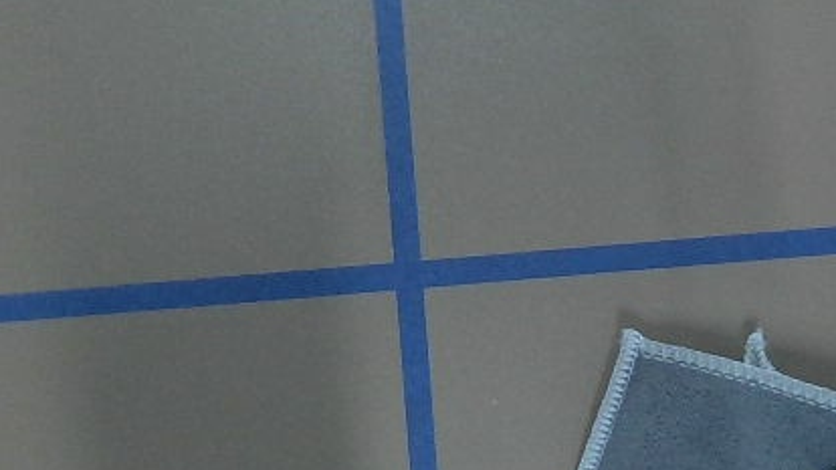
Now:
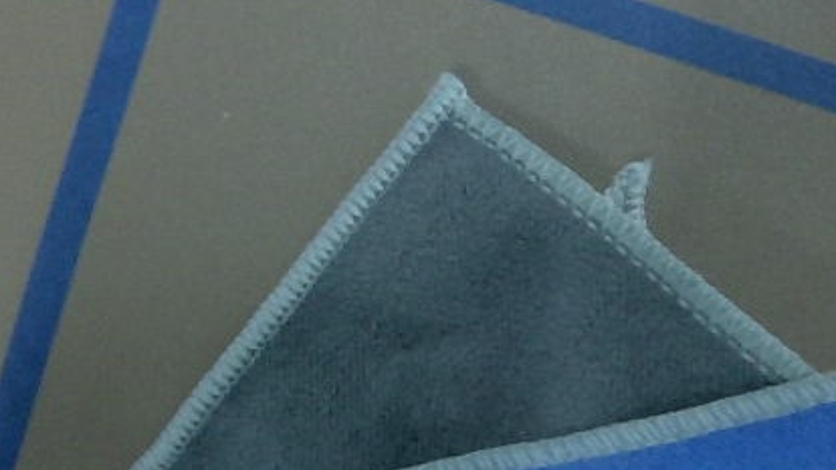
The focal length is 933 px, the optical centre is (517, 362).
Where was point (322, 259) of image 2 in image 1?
[593, 463]
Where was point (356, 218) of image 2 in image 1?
[606, 432]
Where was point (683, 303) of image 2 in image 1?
[823, 407]
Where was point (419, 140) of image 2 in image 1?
[626, 374]
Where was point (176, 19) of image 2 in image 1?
[444, 358]
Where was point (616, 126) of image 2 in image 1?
[727, 312]
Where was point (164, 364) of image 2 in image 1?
out of view
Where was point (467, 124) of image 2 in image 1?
[651, 353]
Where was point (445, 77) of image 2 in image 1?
[626, 331]
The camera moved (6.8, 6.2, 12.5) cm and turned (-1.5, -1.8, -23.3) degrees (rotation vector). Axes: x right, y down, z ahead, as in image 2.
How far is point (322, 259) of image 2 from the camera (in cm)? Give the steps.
Match in image 1: (593, 463)
Lens distortion: small
With the camera's turn undone = (593, 463) rotated by (1.5, 1.8, 23.3) degrees = (580, 467)
Shift in x = 580 - 322 = 258 px
Pixels from centre = 580 - 517 = 63 px
Depth = (focal length × move right - pixels from centre × move ahead) / shift = (933 × 6.8 - 63 × 12.5) / 258 = (6344.4 - 787.5) / 258 = 5556.9 / 258 = 21.5 cm
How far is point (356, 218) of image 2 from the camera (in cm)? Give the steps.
Match in image 1: (606, 432)
Lens distortion: small
With the camera's turn undone = (606, 432) rotated by (1.5, 1.8, 23.3) degrees = (605, 444)
Shift in x = 605 - 356 = 249 px
Pixels from centre = 605 - 517 = 88 px
Depth = (focal length × move right - pixels from centre × move ahead) / shift = (933 × 6.8 - 88 × 12.5) / 249 = (6344.4 - 1100) / 249 = 5244.4 / 249 = 21.1 cm
